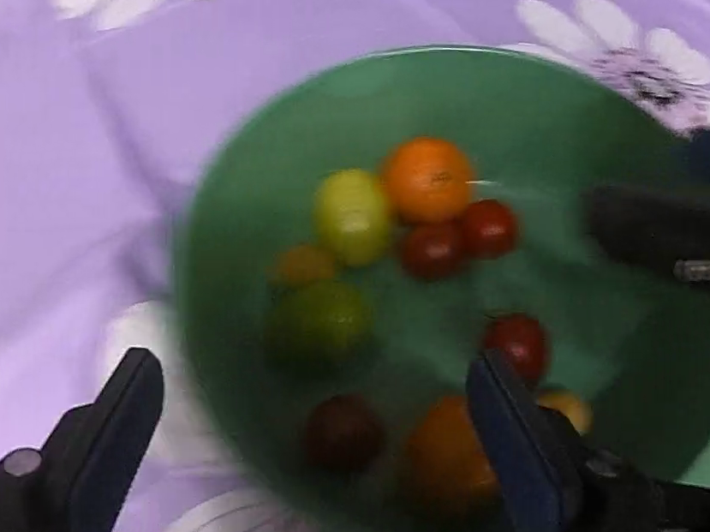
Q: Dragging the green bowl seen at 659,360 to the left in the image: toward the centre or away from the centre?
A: toward the centre
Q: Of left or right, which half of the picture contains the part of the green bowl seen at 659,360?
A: right
